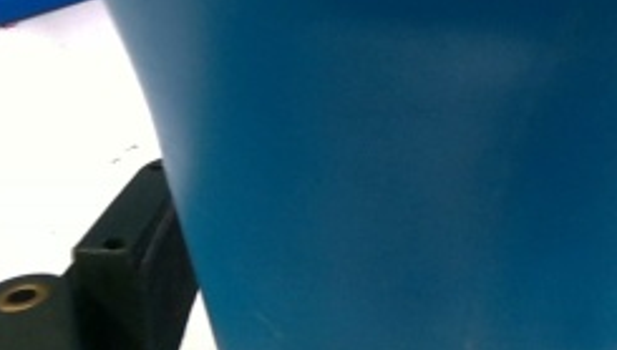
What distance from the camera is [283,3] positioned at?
0.128 feet

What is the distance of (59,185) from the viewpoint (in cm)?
24.4

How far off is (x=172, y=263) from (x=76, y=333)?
22 millimetres

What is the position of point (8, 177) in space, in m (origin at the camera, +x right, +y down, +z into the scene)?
(-0.138, 0.001, 0.250)

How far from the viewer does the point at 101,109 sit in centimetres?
28.8

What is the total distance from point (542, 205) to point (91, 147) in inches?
9.83

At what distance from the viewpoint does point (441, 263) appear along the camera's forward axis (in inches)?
2.03

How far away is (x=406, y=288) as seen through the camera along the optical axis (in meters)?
0.054

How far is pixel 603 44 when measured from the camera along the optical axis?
39 millimetres

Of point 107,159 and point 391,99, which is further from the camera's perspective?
point 107,159

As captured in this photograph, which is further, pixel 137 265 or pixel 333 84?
pixel 137 265

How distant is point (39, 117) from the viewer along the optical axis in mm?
286

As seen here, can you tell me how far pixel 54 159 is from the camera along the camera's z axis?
25.7cm

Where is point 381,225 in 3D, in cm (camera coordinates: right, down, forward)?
(0.7, 0.5, 5.0)

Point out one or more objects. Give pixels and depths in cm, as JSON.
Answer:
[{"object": "bottle", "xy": [429, 109], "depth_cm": 4.2}]

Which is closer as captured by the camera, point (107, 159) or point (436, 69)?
point (436, 69)
